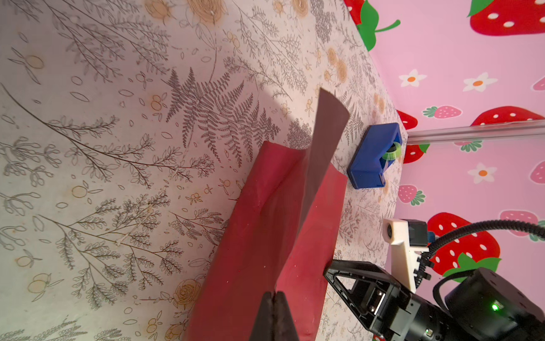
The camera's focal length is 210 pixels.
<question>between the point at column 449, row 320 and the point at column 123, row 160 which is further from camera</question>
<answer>the point at column 449, row 320</answer>
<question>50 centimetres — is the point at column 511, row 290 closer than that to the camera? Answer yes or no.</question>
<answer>yes</answer>
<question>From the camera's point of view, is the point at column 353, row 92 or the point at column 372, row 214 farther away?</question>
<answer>the point at column 372, row 214</answer>
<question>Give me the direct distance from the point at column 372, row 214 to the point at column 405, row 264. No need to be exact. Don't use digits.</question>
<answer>thirty-two centimetres</answer>
